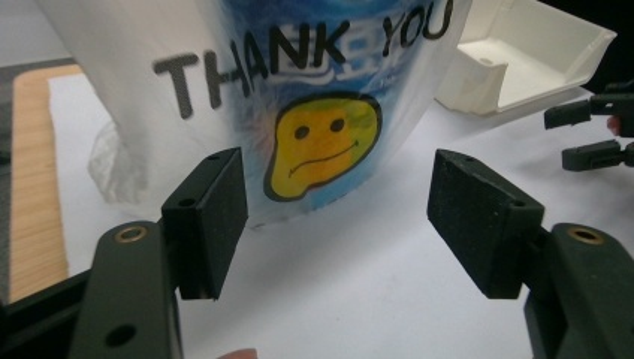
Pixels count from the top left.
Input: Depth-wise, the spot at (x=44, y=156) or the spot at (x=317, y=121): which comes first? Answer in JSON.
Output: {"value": "spot at (x=317, y=121)"}
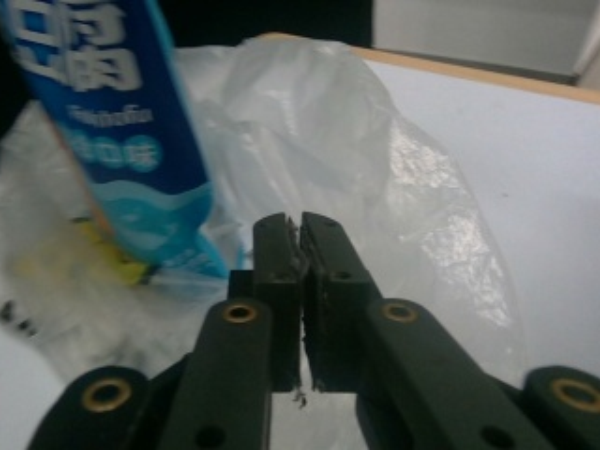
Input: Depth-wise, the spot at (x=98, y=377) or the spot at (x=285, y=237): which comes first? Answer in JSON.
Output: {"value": "spot at (x=98, y=377)"}
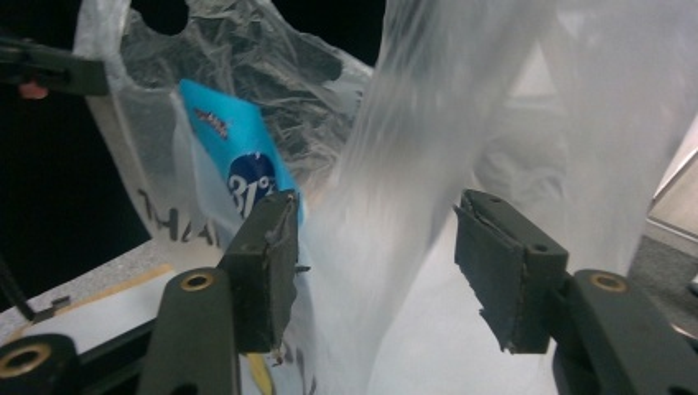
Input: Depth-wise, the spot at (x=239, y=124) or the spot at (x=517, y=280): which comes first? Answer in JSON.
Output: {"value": "spot at (x=517, y=280)"}
